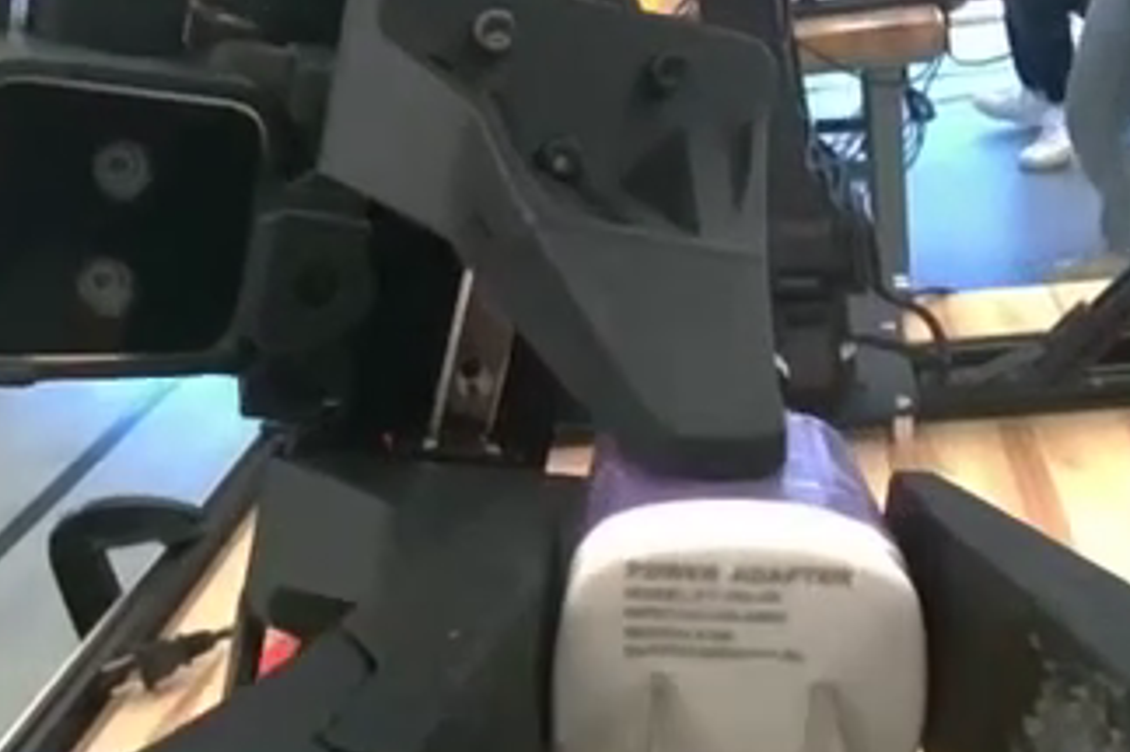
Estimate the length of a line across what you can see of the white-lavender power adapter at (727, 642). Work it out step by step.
True size ≈ 2.9 cm
Edge pixels: (558, 637), (925, 650)
Size in the image = √((925 - 558)² + (650 - 637)²) = 367 px
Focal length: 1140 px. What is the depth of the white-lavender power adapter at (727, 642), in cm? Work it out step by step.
Depth = focal length × true size / size in the image = 1140 × 2.9 / 367 = 9.0 cm
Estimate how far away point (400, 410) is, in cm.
18.2
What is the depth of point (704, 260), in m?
0.143
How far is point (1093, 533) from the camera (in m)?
0.597
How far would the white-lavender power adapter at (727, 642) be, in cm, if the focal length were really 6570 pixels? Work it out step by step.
Depth = focal length × true size / size in the image = 6570 × 2.9 / 367 = 51.9 cm
